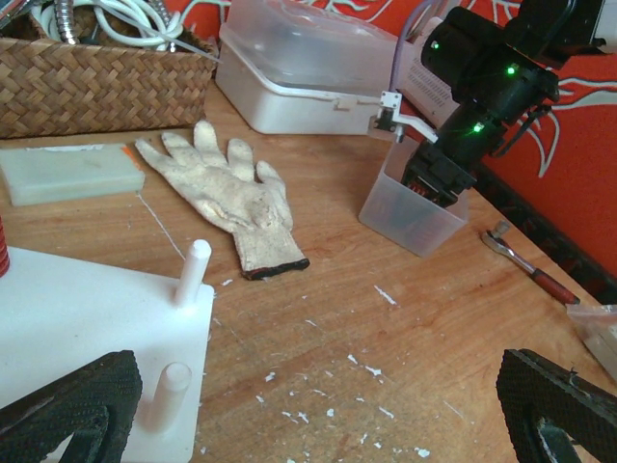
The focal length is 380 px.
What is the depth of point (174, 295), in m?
0.260
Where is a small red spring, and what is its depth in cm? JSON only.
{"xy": [5, 262], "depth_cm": 22.3}
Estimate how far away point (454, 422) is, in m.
0.300
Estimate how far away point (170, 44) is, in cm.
37.3
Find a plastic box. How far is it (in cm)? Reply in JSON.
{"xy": [395, 211], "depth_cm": 42.0}
